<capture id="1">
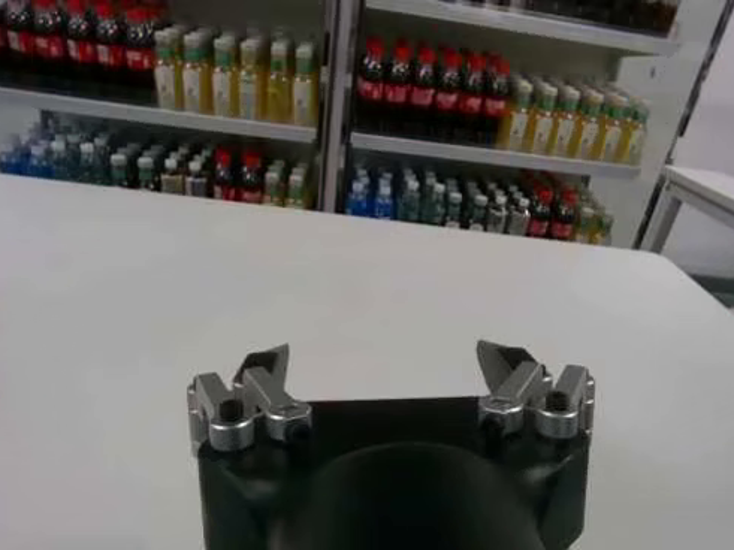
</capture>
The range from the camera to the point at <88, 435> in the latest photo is 0.31 m.
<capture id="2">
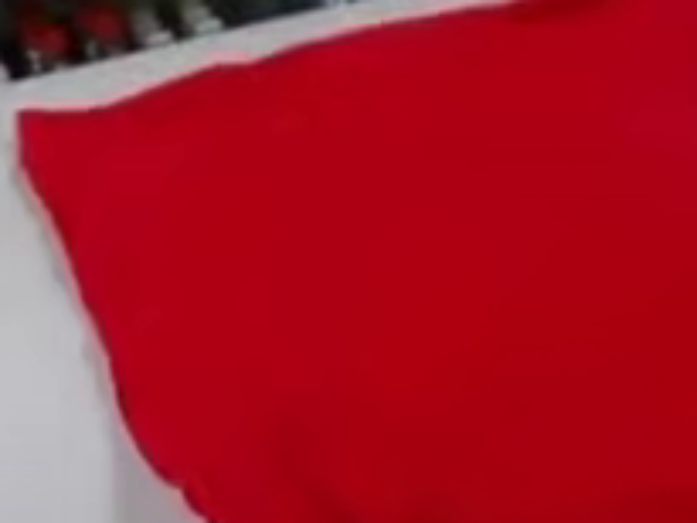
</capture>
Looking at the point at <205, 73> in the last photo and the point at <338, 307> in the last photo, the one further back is the point at <205, 73> in the last photo.
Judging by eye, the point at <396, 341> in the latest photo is 0.36 m from the camera.
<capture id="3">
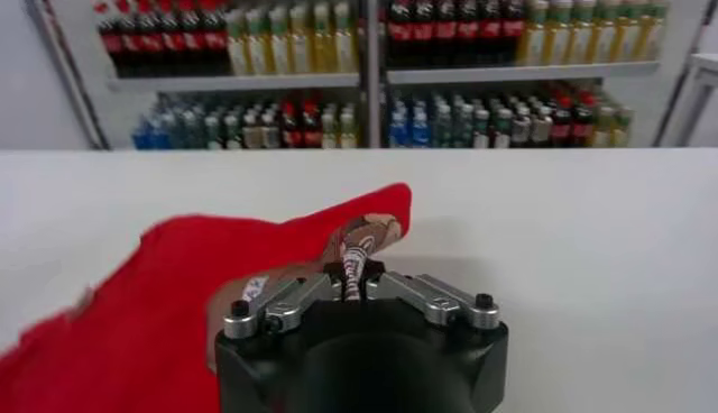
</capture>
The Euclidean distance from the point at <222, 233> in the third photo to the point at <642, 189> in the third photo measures 0.46 m.
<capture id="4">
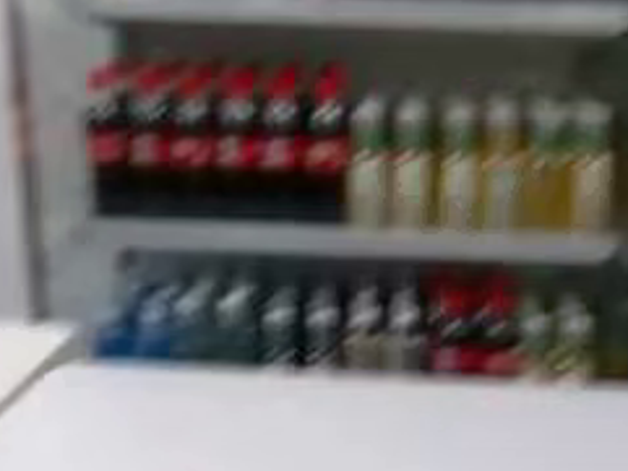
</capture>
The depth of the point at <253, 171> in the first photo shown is 1.47 m.
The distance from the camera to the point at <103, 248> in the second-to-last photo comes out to 0.36 m.
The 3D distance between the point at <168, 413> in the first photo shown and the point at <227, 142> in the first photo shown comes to 1.43 m.
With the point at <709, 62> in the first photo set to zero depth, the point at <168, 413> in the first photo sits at -0.91 m.
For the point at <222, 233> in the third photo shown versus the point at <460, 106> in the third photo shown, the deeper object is the point at <460, 106> in the third photo shown.
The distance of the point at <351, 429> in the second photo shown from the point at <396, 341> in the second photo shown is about 0.05 m.
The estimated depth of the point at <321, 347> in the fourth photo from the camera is 1.45 m.
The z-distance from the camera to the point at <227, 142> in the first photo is 1.63 m.
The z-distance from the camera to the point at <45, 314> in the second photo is 0.43 m.
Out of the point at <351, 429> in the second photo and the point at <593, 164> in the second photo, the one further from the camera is the point at <593, 164> in the second photo.
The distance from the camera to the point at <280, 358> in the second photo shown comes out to 0.36 m.
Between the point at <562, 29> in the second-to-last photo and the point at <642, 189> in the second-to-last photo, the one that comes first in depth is the point at <642, 189> in the second-to-last photo.
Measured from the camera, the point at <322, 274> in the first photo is 0.52 m away.
